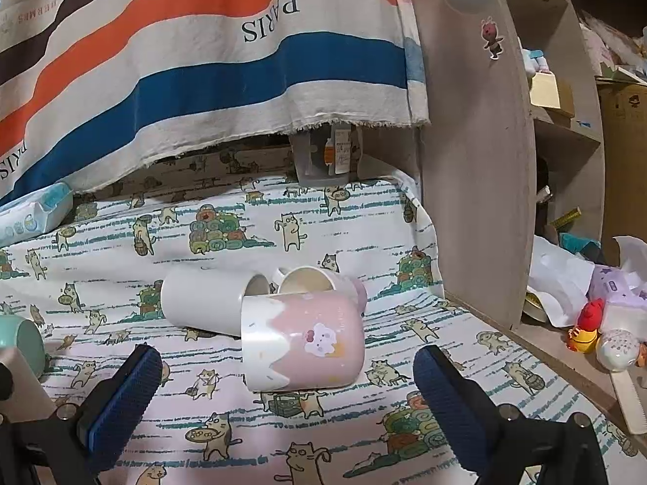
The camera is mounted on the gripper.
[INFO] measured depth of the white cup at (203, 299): 322 millimetres
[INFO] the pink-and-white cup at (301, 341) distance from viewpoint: 213 millimetres
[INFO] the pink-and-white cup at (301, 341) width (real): 91 millimetres
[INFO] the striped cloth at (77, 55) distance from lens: 294 millimetres
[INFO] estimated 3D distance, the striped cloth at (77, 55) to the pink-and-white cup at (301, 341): 504 millimetres
